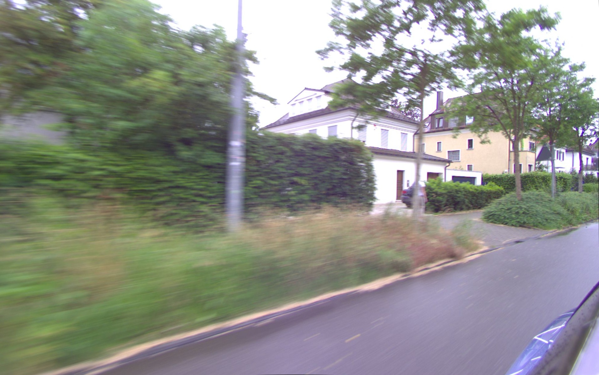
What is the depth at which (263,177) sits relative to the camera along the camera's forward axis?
8219 mm

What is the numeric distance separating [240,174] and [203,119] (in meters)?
1.61

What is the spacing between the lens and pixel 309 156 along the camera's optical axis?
9.29m

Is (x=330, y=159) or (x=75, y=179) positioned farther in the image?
(x=330, y=159)

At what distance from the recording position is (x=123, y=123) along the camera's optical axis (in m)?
6.24

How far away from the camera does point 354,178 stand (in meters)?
10.3

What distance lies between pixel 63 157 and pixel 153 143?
185 cm

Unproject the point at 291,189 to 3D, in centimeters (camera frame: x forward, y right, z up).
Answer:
(889, -13, -16)

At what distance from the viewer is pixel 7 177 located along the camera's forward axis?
5324 mm

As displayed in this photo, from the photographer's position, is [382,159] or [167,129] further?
[382,159]

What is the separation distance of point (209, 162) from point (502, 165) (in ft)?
123

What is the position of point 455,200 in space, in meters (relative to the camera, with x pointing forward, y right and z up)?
(15.10, 7.82, -0.78)

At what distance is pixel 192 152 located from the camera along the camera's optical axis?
7.34 metres

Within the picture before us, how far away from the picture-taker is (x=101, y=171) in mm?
6068

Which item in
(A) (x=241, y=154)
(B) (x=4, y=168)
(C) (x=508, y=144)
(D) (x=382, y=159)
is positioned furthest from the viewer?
(C) (x=508, y=144)

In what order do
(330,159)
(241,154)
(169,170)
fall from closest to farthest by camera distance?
(169,170) < (241,154) < (330,159)

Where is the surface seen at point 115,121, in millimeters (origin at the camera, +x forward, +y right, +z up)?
(5964, -3469, 1151)

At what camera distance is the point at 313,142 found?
1038 centimetres

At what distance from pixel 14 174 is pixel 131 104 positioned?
302 cm

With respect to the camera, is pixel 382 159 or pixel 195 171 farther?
pixel 382 159

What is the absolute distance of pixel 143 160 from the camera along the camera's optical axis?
674 cm

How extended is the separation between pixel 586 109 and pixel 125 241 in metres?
19.6

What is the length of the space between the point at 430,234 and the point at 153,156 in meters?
6.24
